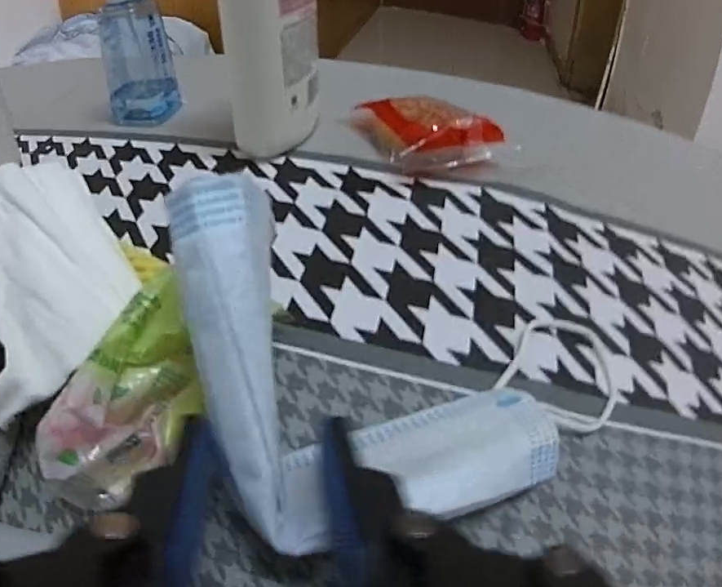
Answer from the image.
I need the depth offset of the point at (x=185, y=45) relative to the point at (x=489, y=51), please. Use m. -1.554 m.
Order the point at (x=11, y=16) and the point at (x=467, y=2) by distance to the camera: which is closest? The point at (x=11, y=16).
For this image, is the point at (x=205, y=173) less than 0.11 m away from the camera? No.
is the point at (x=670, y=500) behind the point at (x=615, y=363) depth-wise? No.
